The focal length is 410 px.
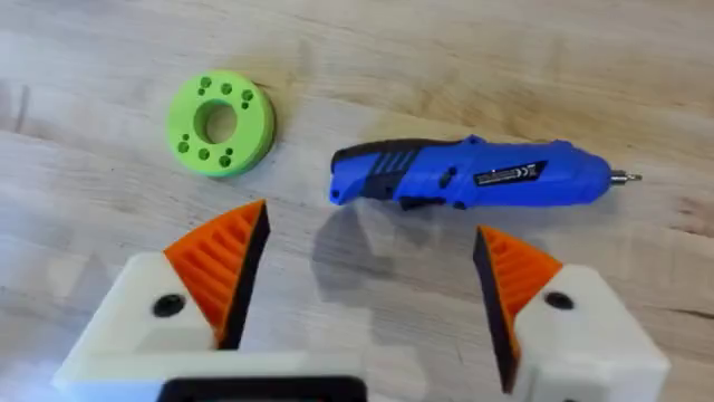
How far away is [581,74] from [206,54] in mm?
317

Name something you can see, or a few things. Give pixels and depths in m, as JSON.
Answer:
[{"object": "screwdriver", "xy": [474, 173], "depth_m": 0.286}, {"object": "green disc", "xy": [219, 124], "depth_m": 0.354}]

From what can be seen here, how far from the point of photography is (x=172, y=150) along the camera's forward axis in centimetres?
34.1

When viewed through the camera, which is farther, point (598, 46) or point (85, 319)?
point (85, 319)

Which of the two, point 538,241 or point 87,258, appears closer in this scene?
point 538,241

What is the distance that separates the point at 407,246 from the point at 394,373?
0.336 ft

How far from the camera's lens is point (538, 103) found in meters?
0.328

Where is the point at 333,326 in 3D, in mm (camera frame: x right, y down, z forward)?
(-24, 108, 335)

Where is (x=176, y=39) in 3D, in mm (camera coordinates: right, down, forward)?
(-167, -140, 368)

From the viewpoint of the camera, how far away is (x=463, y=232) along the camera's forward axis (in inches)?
12.92

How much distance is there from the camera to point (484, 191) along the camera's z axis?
289 millimetres

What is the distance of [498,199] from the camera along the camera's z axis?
29.1cm

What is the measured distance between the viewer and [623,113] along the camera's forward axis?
0.320m

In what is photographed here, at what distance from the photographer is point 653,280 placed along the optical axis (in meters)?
0.310

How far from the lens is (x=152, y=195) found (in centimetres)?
36.1

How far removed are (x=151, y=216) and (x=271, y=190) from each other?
0.366 feet

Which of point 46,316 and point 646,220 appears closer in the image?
point 646,220

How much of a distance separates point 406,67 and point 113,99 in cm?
26.6
